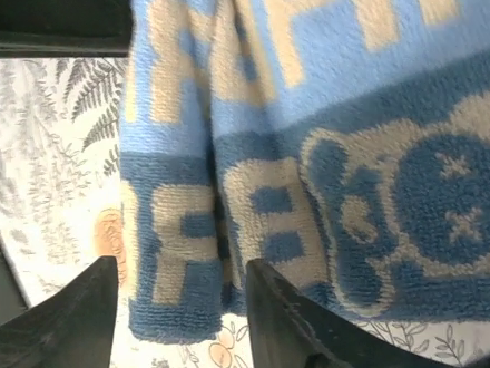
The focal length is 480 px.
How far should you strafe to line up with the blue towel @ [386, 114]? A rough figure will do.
Roughly 5 centimeters to the right.
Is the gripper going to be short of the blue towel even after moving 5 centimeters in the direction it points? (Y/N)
N.
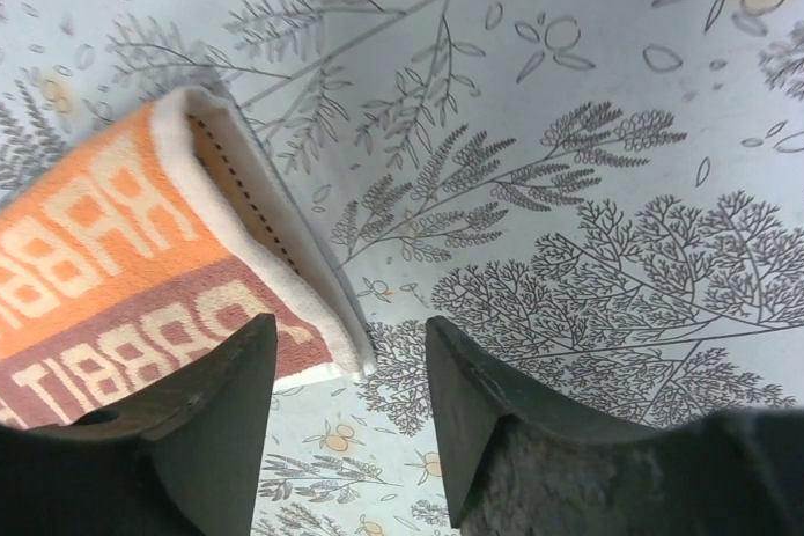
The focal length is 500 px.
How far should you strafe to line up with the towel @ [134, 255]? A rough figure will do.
Roughly 9 centimeters to the left.
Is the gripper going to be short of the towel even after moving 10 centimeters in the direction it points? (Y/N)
N.
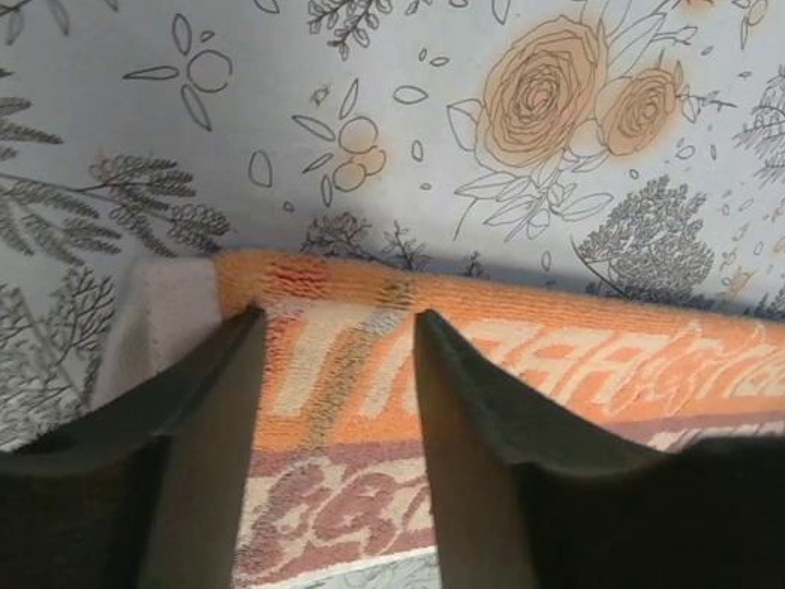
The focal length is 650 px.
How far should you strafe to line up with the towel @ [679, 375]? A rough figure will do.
Roughly 14 centimeters to the right.
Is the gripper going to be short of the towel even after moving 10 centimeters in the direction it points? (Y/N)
N.
